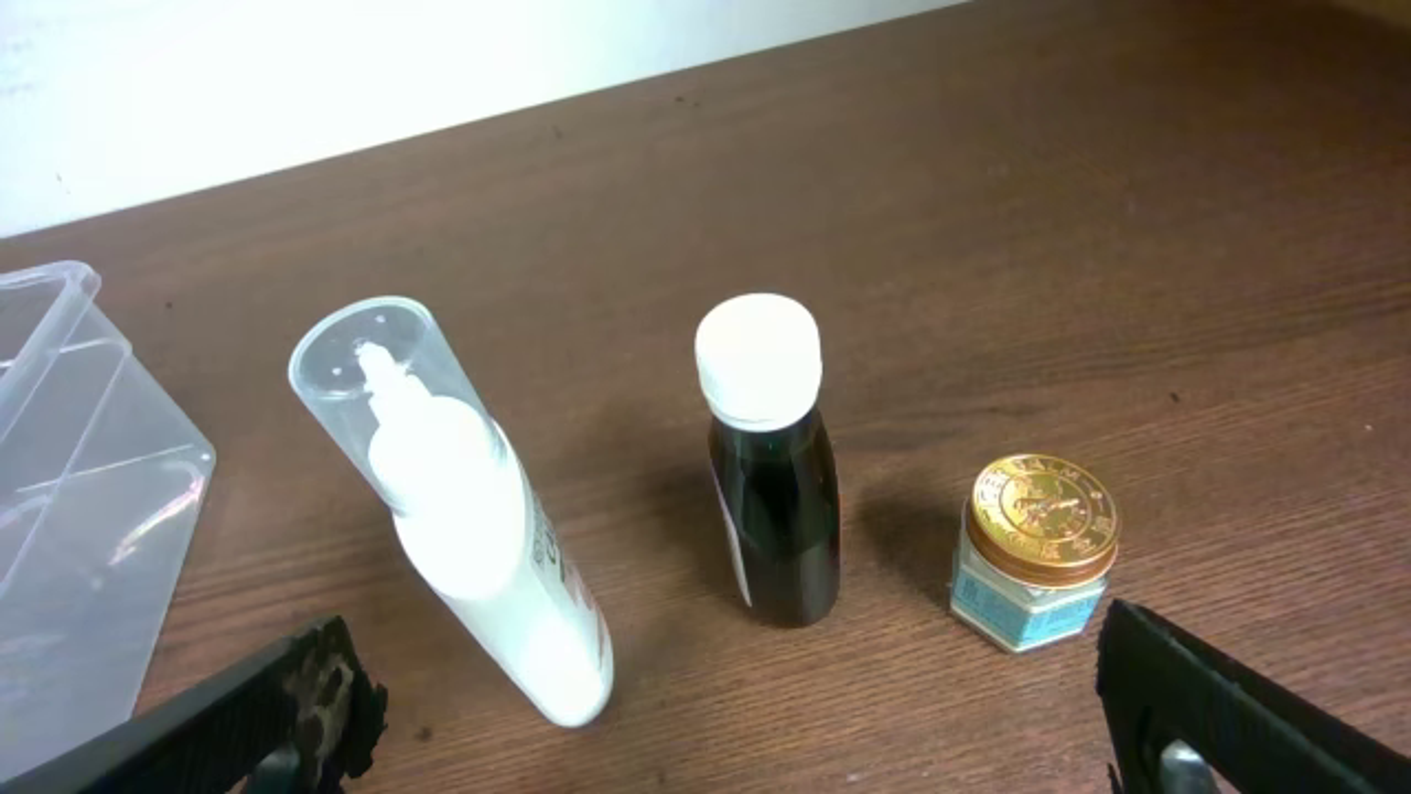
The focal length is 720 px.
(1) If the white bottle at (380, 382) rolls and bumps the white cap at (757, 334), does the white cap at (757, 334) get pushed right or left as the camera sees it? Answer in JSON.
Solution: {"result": "right"}
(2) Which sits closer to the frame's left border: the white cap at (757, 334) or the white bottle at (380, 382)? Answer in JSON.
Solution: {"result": "the white bottle"}
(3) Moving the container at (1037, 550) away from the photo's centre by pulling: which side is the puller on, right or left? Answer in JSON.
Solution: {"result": "right"}
